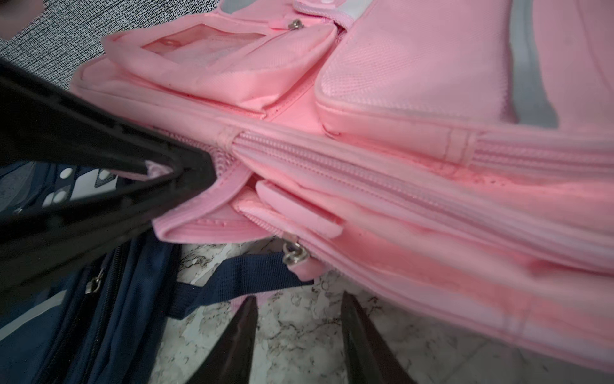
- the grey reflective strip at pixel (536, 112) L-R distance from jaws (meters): right by 0.073
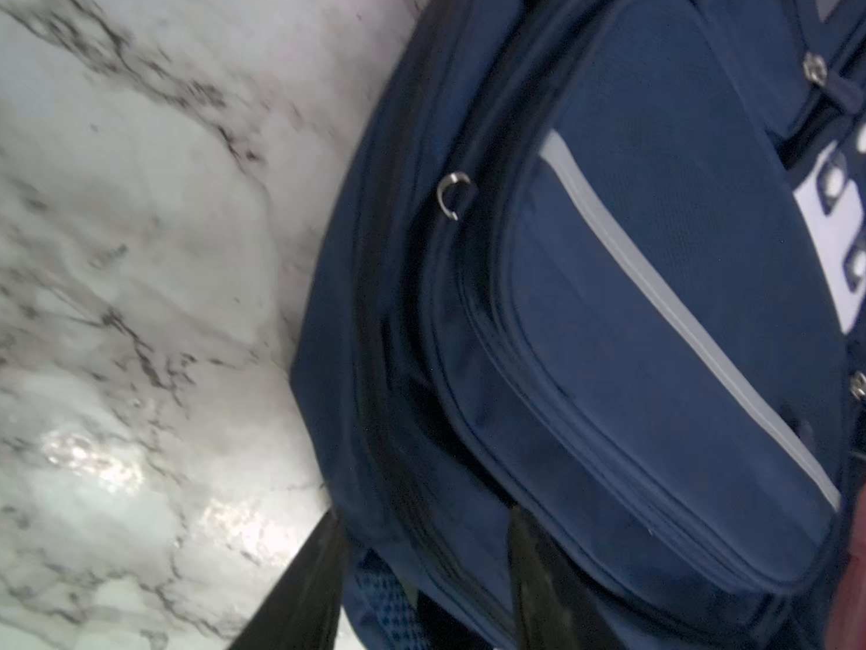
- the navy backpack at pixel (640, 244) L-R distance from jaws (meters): right by 0.074
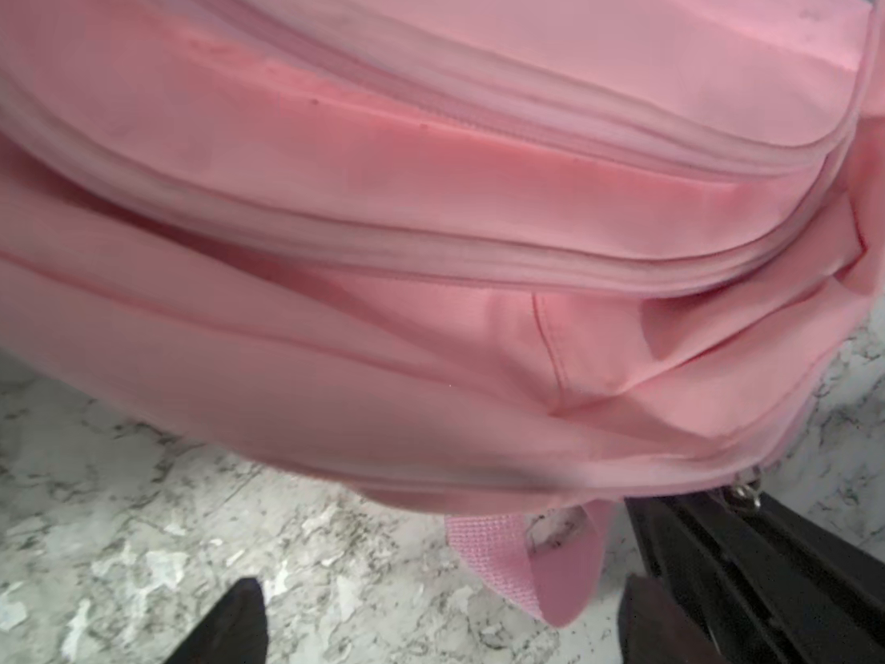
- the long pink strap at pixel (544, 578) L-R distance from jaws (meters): right by 0.037
